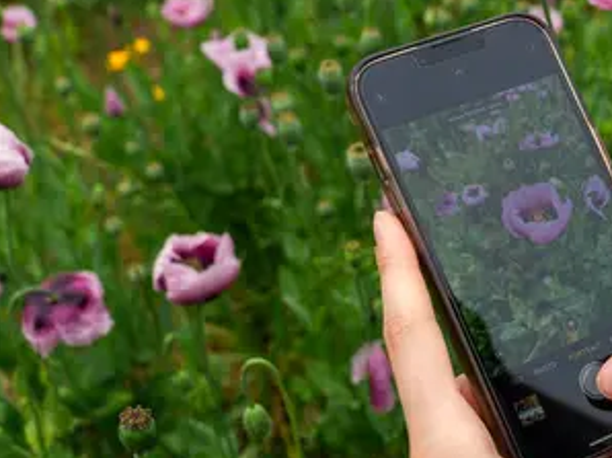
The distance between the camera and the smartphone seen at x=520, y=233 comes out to 549 mm.
